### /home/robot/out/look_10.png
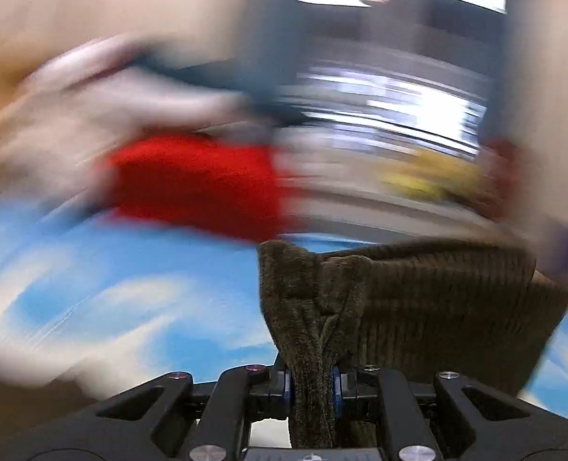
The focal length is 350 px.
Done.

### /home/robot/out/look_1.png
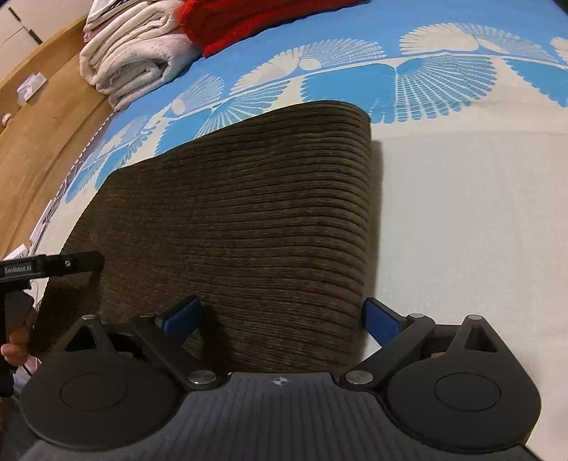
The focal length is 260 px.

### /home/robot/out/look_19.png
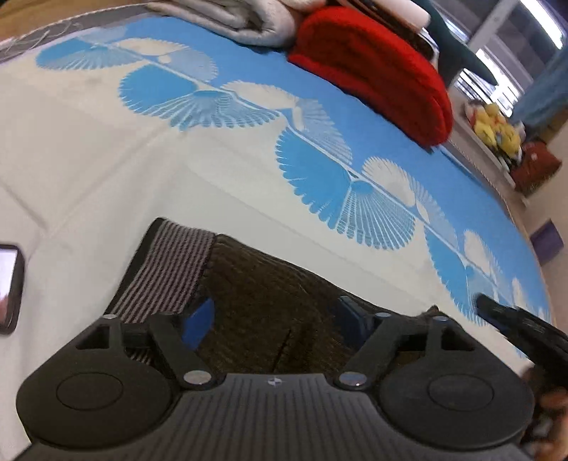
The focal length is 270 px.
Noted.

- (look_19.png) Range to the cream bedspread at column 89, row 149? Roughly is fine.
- Looks like 228 mm.
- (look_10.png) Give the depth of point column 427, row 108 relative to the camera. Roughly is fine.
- Estimated at 2042 mm.
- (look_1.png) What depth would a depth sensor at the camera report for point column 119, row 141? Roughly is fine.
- Point column 119, row 141 sits about 658 mm away.
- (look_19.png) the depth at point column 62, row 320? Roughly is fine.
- The camera is 141 mm from point column 62, row 320.
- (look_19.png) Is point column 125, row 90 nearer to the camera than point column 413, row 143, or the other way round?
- Going with point column 125, row 90.
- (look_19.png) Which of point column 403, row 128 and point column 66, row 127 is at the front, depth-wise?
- Should be point column 66, row 127.
